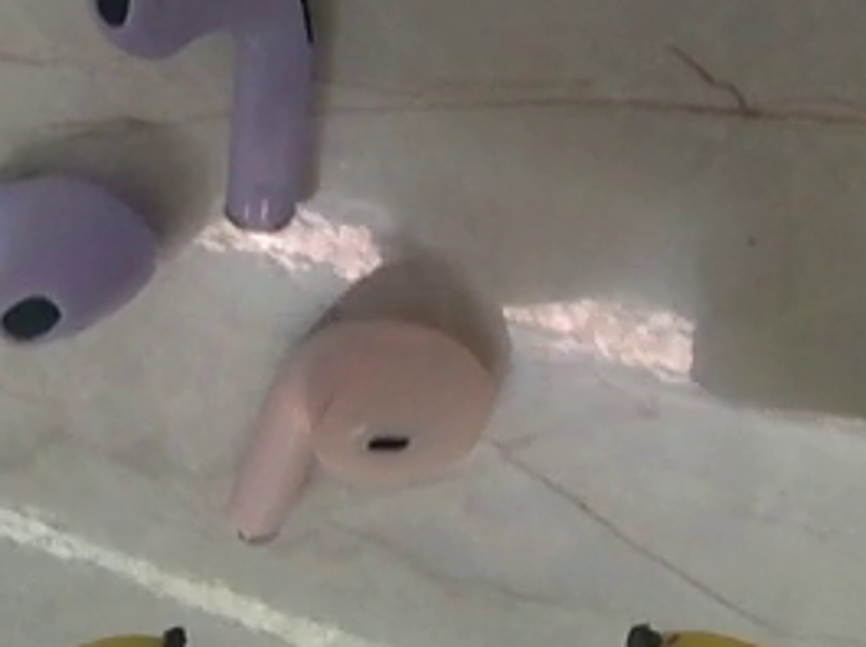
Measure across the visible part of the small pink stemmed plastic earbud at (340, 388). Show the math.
True span ≈ 1.5 cm
Edge pixels: (319, 331), (376, 484)
Span in the image = √((376 − 319)² + (484 − 331)²) = 163 px
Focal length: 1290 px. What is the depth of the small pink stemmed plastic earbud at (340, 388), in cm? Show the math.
Depth = focal length × true span / span in the image = 1290 × 1.5 / 163 = 11.9 cm
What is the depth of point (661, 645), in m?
0.084
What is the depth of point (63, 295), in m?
0.110
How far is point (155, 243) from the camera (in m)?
0.119
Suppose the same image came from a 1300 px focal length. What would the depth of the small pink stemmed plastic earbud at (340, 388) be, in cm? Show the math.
Depth = focal length × true span / span in the image = 1300 × 1.5 / 163 = 12.0 cm
